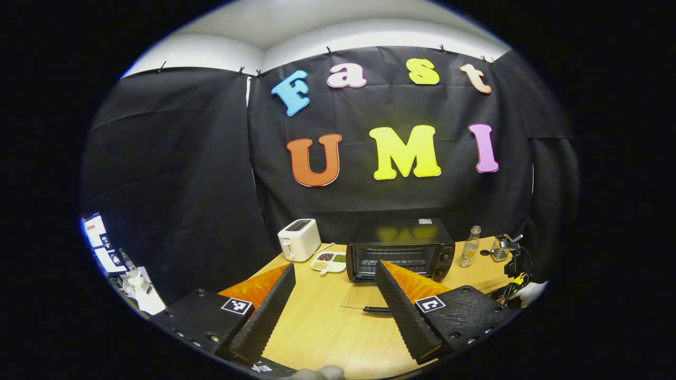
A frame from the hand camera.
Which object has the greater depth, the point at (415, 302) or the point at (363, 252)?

The point at (363, 252).

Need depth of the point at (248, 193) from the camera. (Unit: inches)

33.6 inches.

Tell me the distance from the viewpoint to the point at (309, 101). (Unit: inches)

31.2 inches.

